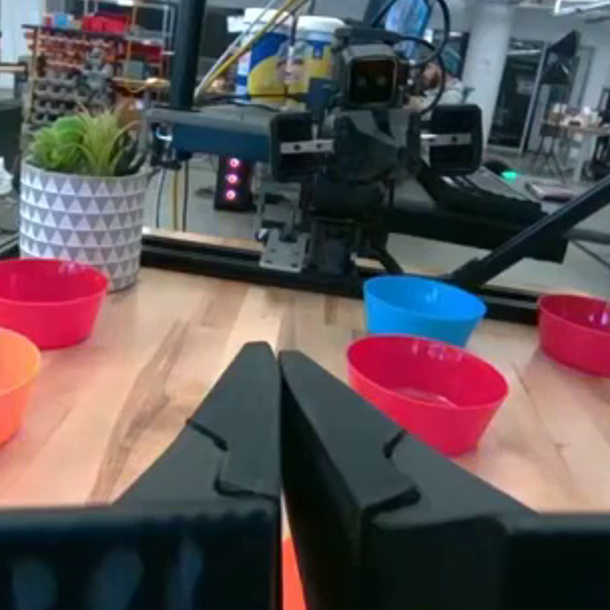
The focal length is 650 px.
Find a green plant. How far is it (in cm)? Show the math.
Location: (87, 147)
Edge pixels: (33, 143), (137, 143)
Apparent size = 137 - 33 = 104 px
Actual size ≈ 12.2 cm
Distance = focal length × actual size / apparent size = 650 × 12.2 / 104 = 76.2 cm
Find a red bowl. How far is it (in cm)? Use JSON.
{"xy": [600, 336], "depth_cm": 72.5}
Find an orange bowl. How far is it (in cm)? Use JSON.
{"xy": [15, 356], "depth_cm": 52.0}
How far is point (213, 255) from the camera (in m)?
0.916
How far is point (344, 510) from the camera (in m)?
0.067
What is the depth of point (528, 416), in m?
0.618
